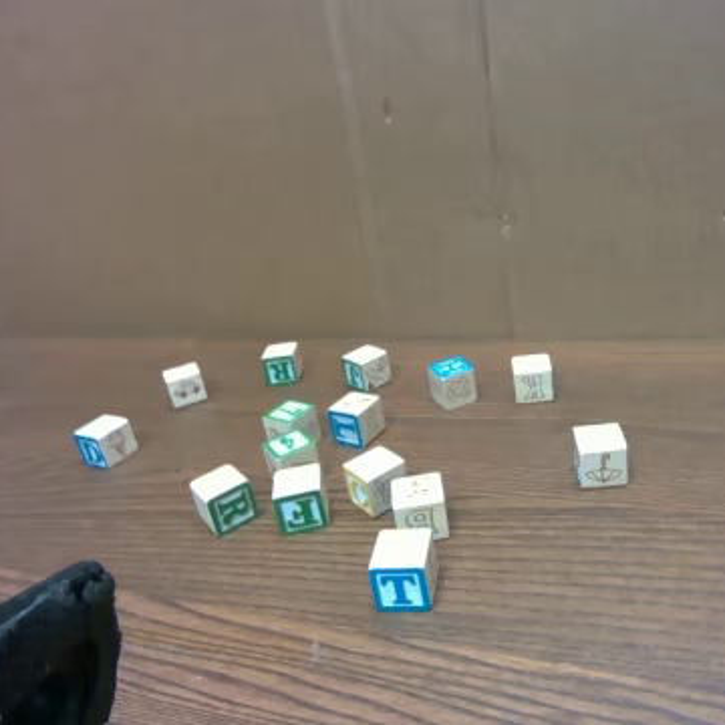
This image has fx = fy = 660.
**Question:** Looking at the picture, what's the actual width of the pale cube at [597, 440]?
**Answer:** 3 cm

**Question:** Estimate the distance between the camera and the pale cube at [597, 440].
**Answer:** 41 cm

